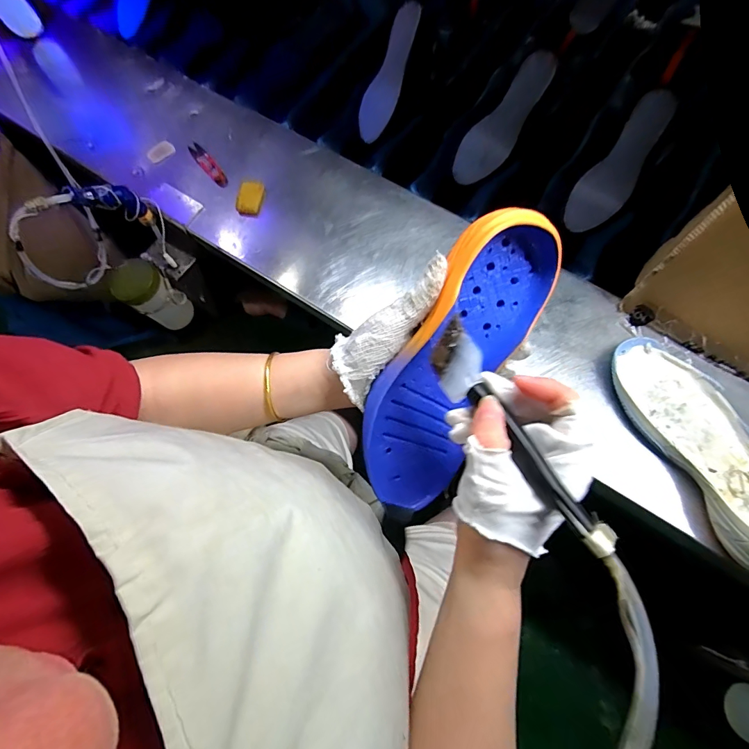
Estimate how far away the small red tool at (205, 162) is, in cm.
63.9
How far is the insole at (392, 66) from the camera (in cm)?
68.7
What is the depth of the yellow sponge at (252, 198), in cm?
60.8
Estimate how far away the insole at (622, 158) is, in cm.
61.0
